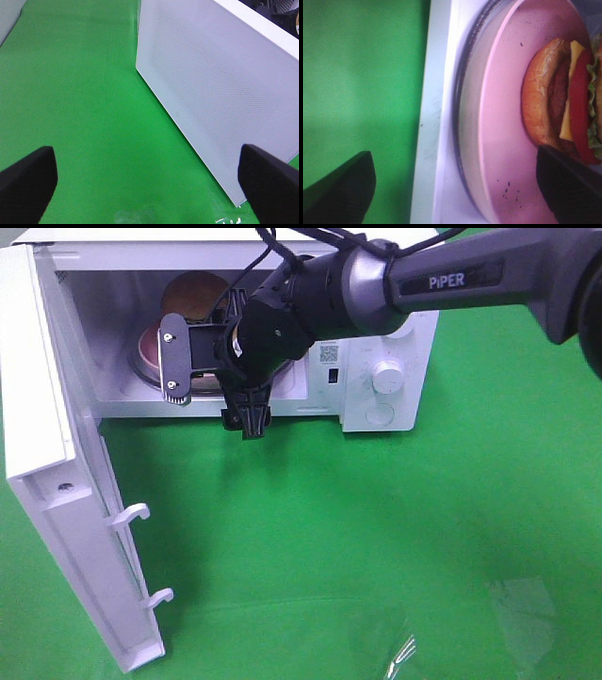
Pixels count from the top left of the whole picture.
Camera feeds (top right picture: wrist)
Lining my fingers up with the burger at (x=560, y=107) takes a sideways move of 8.5 centimetres to the right.
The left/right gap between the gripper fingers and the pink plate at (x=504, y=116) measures 4.4 centimetres to the right.
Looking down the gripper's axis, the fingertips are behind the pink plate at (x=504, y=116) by 7.4 centimetres.
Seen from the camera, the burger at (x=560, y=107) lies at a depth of 18.4 centimetres.
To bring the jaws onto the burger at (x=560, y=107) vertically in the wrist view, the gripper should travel 0.4 centimetres up.
